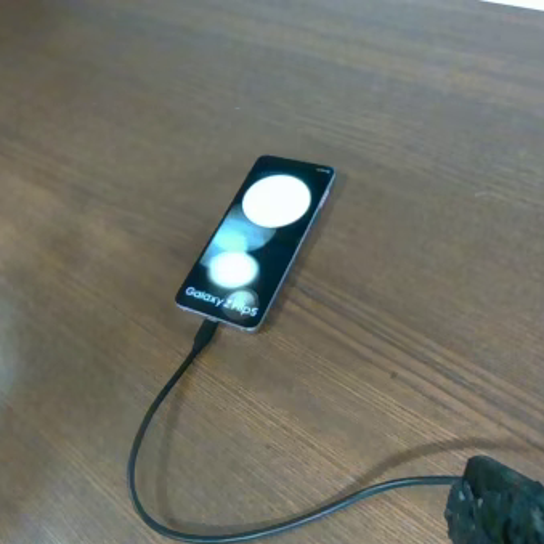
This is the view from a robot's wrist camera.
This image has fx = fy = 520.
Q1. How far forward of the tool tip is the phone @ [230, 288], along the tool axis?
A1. 28.6 cm

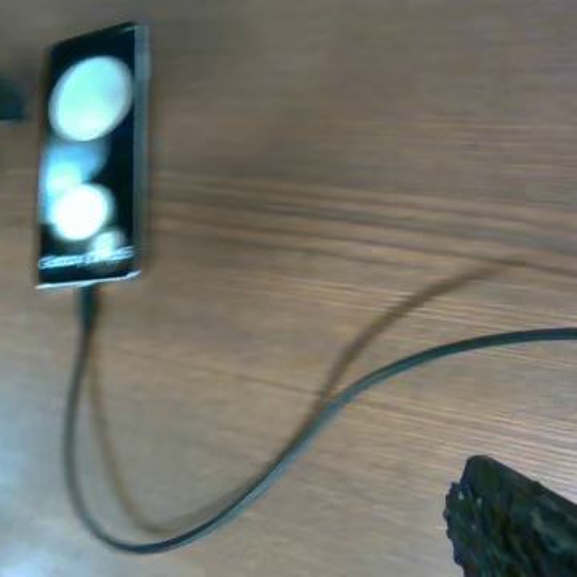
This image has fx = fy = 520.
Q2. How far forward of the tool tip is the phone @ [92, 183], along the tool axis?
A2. 24.1 cm

